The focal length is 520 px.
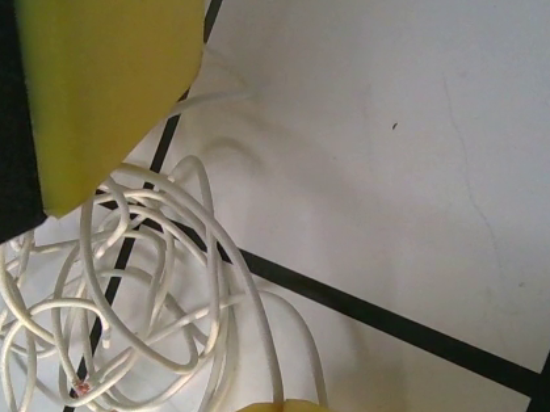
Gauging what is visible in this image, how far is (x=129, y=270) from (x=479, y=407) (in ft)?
0.286

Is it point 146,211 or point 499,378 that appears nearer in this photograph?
point 499,378

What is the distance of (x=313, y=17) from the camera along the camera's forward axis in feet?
0.392

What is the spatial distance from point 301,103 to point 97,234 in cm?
6.1

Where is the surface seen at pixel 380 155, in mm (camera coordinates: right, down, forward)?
(21, -10, 103)

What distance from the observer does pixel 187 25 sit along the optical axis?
79 mm

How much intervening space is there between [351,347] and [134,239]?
6.5 cm

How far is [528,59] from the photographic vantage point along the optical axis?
3.64 inches

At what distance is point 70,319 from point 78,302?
0.018 meters

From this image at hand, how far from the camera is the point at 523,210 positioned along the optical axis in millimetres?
87

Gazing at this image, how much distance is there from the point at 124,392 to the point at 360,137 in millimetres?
83

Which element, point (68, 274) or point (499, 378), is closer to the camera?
point (499, 378)

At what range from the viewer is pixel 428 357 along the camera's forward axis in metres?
0.089

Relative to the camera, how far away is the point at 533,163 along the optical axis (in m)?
0.088

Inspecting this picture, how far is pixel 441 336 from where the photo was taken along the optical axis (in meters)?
0.089

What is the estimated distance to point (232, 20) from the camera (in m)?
0.133

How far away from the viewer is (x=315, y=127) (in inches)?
4.43

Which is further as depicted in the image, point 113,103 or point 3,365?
point 3,365

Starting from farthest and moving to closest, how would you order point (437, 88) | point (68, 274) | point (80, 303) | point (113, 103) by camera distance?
point (68, 274)
point (80, 303)
point (437, 88)
point (113, 103)

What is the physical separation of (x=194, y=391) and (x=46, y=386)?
0.053 metres

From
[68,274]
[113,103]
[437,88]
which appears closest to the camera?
[113,103]

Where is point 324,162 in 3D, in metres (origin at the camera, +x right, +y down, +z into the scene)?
(0.010, -0.009, 0.109)

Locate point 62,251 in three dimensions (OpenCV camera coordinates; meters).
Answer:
(-0.062, 0.013, 0.149)
